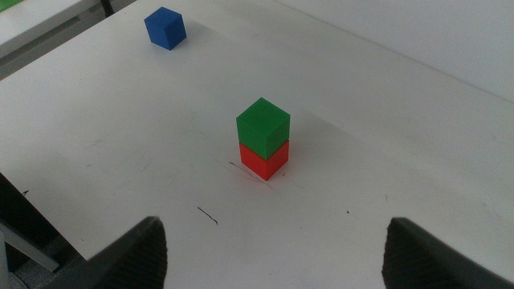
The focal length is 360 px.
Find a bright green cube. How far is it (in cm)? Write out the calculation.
Pixel: (263, 121)
Edges: (246, 110), (281, 145)
Size in pixels = √((281 - 246)² + (145 - 110)²) = 49 px
Real size ≈ 6.6 cm
Depth = focal length · real size / size in pixels = 360 · 6.6 / 49 = 48.5 cm
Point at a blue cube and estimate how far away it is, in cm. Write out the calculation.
Pixel: (163, 22)
Edges: (148, 34), (183, 22)
Size in pixels = √((183 - 148)² + (34 - 22)²) = 37 px
Real size ≈ 7.3 cm
Depth = focal length · real size / size in pixels = 360 · 7.3 / 37 = 71.0 cm
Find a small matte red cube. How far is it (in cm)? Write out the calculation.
Pixel: (265, 168)
Edges: (242, 162), (287, 160)
Size in pixels = √((287 - 242)² + (162 - 160)²) = 45 px
Real size ≈ 6.7 cm
Depth = focal length · real size / size in pixels = 360 · 6.7 / 45 = 53.6 cm
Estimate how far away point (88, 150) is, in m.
0.575
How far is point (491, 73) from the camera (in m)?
0.594
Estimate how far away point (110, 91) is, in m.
0.656
